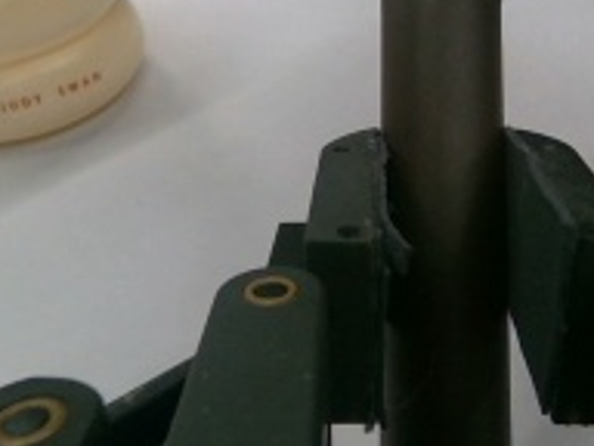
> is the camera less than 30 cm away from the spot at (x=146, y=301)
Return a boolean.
true
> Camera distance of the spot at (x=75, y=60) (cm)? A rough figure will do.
26 cm
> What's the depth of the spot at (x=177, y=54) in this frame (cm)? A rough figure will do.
31 cm
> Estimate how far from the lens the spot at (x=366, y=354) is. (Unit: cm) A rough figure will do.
8 cm
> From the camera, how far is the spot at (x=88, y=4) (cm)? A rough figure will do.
25 cm
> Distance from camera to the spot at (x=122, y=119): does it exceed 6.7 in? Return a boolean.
true
